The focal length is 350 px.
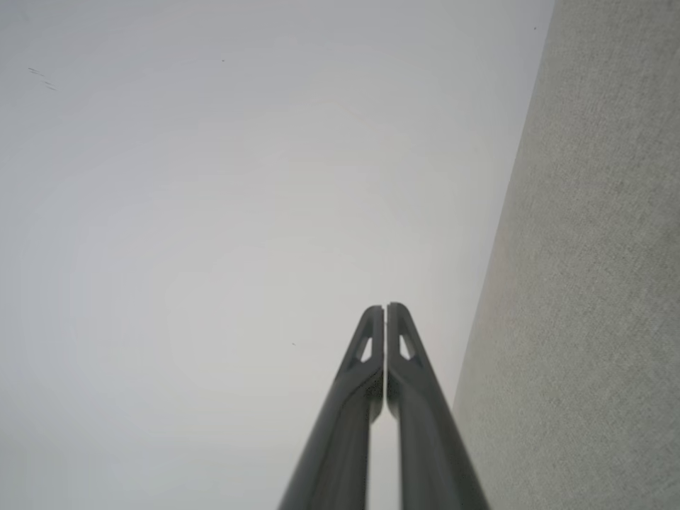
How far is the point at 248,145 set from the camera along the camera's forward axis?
1.651 ft

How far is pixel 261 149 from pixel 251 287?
226 millimetres

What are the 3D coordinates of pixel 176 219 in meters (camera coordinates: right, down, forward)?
(-0.246, -0.053, 0.553)

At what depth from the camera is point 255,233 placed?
0.558 m

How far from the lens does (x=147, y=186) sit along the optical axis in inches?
21.00

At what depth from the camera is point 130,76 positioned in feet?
1.542

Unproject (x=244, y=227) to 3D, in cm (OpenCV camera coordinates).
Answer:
(-14.5, -4.3, 55.3)

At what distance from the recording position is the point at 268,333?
25.04 inches

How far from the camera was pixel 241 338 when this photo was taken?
2.103 feet

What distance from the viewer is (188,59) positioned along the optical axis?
459 mm

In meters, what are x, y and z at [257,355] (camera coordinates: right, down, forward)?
(-0.149, 0.184, 0.657)

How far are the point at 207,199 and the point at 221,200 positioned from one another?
0.020 m

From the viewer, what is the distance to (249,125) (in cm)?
49.2

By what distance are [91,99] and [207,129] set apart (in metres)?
0.154

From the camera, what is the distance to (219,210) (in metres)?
0.543
